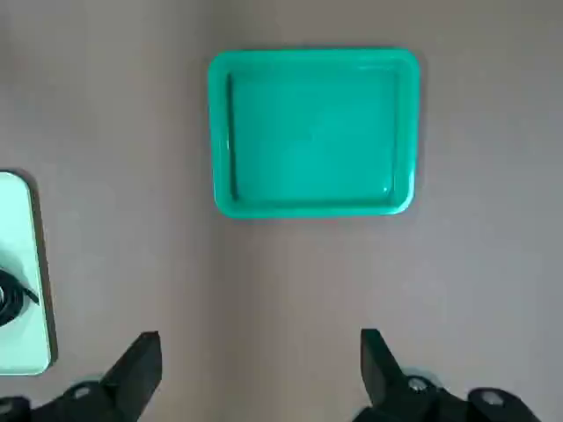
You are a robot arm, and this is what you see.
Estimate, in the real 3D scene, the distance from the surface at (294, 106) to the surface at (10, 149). 48.5 cm
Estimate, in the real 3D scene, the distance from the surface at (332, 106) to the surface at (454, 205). 27.7 cm
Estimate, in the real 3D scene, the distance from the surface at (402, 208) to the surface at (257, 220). 25.1 cm
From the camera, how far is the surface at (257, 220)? 60.1 cm
